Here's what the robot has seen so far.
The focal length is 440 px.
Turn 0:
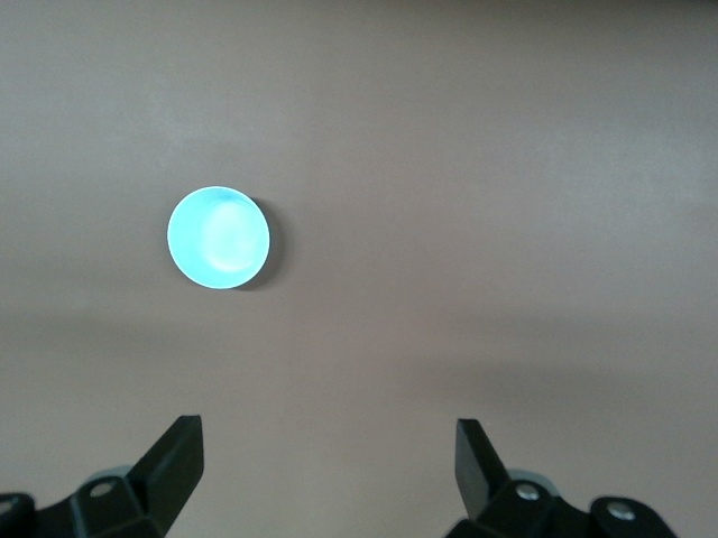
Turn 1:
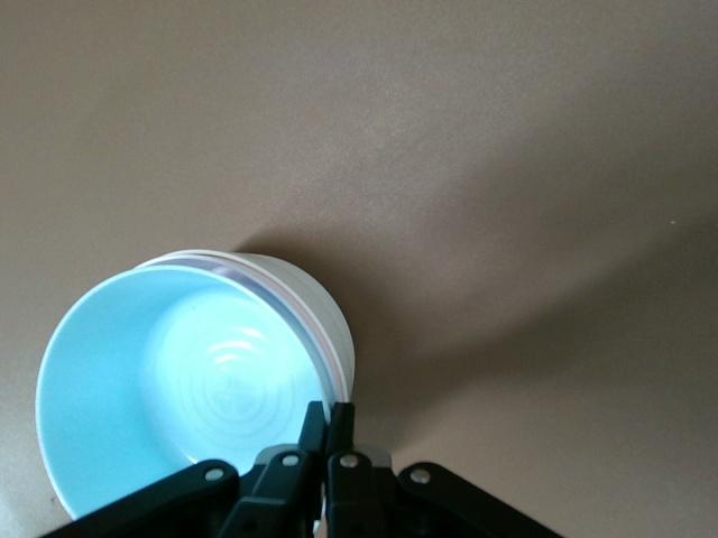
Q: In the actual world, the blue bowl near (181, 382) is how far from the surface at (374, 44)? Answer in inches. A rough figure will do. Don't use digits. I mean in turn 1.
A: seven inches
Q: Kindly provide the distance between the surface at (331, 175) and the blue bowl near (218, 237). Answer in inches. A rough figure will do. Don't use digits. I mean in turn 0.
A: six inches
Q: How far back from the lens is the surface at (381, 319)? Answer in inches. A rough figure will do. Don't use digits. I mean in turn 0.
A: twenty-two inches
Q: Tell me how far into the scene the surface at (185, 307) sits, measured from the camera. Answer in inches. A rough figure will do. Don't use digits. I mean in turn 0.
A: twenty-two inches
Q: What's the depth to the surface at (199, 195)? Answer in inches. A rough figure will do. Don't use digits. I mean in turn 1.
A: nine inches
